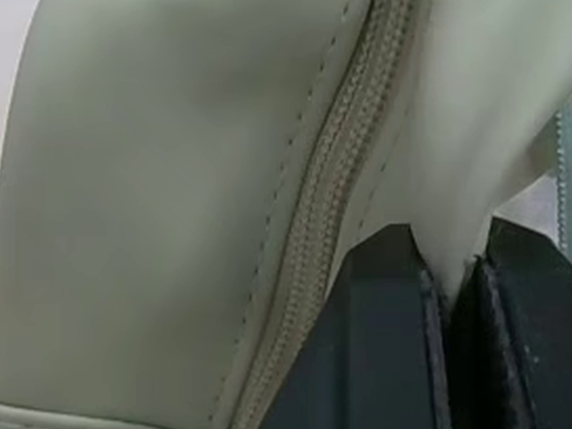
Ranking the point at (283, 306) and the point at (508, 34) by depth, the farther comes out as the point at (283, 306).
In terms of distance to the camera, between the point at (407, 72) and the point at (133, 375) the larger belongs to the point at (133, 375).
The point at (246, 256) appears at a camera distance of 11 centimetres.
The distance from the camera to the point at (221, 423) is 12 centimetres.
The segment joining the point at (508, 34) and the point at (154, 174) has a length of 5 centimetres.
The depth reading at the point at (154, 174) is 11 centimetres.
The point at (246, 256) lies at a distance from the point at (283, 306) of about 1 centimetre.
